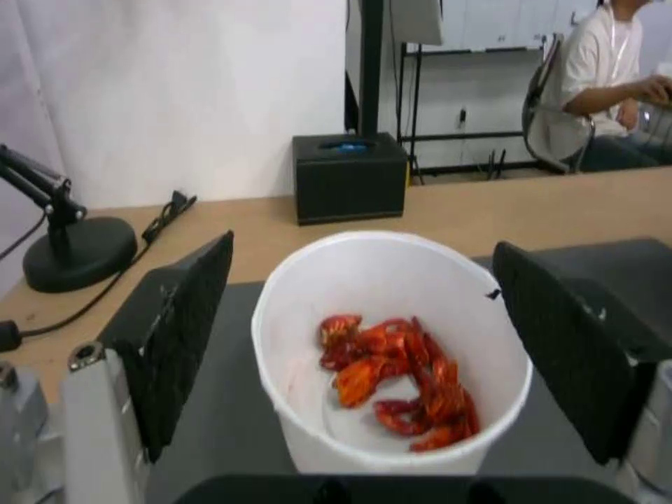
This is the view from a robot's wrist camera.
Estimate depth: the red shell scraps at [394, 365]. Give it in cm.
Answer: 34.4 centimeters.
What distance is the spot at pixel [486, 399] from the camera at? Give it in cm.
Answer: 29.8 centimeters.
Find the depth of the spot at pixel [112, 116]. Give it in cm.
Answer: 62.4 centimeters.
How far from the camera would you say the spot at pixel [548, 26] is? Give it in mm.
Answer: 2679 millimeters.
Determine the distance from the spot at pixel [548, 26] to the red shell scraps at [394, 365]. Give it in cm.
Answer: 319.4 centimeters.
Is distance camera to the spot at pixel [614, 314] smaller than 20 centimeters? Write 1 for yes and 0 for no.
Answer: 1
